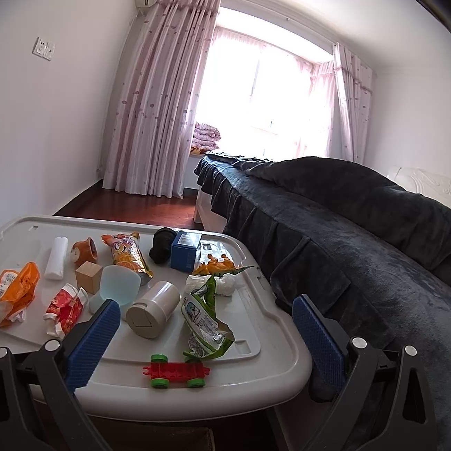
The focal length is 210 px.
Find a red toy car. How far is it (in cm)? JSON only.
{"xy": [177, 371], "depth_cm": 19.9}
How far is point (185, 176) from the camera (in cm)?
209.6
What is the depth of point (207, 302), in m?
0.269
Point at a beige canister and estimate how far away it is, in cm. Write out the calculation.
Location: (152, 309)
Opposite edges: (142, 295), (167, 322)
Apparent size = √((167 - 142)² + (322 - 295)²) = 37 px
Actual size ≈ 4.5 cm
Distance = focal length · actual size / apparent size = 210 · 4.5 / 37 = 25.5 cm
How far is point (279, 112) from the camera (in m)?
2.355
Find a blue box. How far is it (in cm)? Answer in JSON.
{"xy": [185, 252], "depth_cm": 38.8}
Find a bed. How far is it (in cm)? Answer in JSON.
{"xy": [360, 243], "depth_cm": 30.0}
